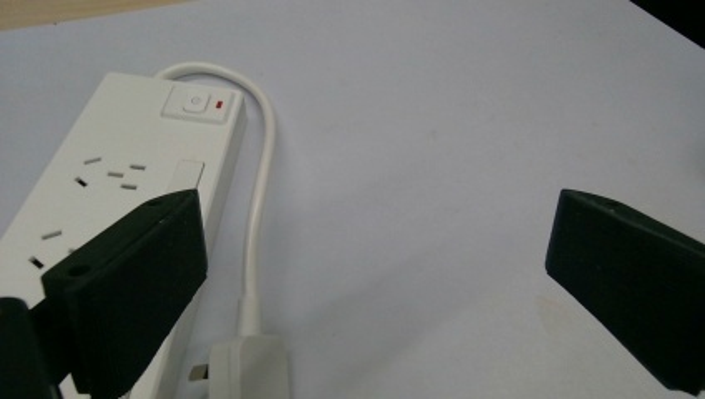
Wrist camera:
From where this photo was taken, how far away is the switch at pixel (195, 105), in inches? It's about 8.5 in away.
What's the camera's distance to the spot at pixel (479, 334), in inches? It's about 7.6 in away.
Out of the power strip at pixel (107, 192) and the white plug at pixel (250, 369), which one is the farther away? The power strip.
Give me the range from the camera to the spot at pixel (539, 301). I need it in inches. That's 8.2 in.
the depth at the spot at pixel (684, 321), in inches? 2.5 in.
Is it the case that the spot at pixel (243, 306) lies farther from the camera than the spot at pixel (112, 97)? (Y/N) N
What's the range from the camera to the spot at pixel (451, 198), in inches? Looks like 9.4 in.
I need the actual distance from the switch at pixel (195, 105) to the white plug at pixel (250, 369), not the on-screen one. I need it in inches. They're about 6.1 in apart.
